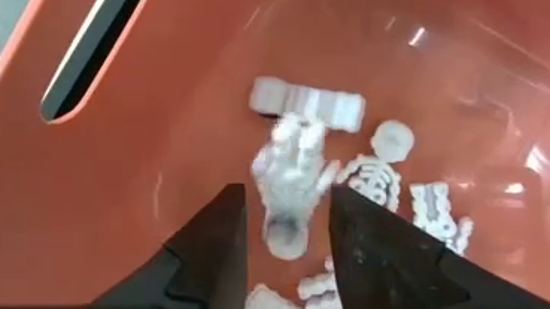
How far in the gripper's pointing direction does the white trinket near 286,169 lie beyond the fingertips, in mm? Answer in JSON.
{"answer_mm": 34}
